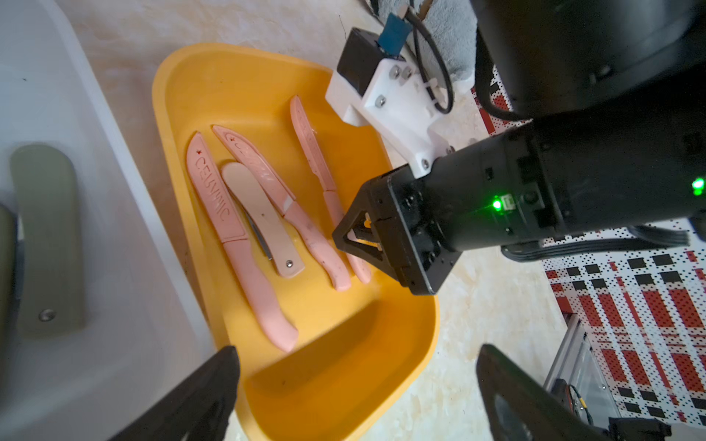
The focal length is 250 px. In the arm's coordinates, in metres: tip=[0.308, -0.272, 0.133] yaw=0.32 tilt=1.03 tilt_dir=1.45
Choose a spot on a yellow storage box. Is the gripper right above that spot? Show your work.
Yellow storage box: pixel (427, 344)
Where the gripper would land: (263, 347)
Error right in the image ≈ 0.109 m
Error up in the image ≈ 0.001 m
Image right, in the arm's axes = (cos(yaw), sin(yaw)) = (cos(0.32), sin(0.32)) = (0.949, 0.315)
Image up, in the arm's axes = (-sin(yaw), cos(yaw)) = (-0.315, 0.949)
Move = error right × image right + error up × image up = 0.109 × (0.949, 0.315) + 0.001 × (-0.315, 0.949) = (0.103, 0.035) m
New position = tip + move = (0.308, -0.272) + (0.103, 0.035) = (0.411, -0.237) m
Distance to move = √(0.103² + 0.035²) = 0.109 m
Lined up (within 0.02 m)? 0.109 ≥ 0.02, so no
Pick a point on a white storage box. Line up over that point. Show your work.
White storage box: pixel (133, 267)
Where the gripper would land: (263, 347)
Error right in the image ≈ -0.088 m
Error up in the image ≈ 0.044 m
Image right, in the arm's axes = (cos(yaw), sin(yaw)) = (cos(0.32), sin(0.32)) = (0.949, 0.315)
Image up, in the arm's axes = (-sin(yaw), cos(yaw)) = (-0.315, 0.949)
Move = error right × image right + error up × image up = -0.088 × (0.949, 0.315) + 0.044 × (-0.315, 0.949) = (-0.097, 0.014) m
New position = tip + move = (0.308, -0.272) + (-0.097, 0.014) = (0.211, -0.258) m
Distance to move = √((-0.097)² + 0.014²) = 0.098 m
Lined up already (within 0.02 m)? 0.098 ≥ 0.02, so no
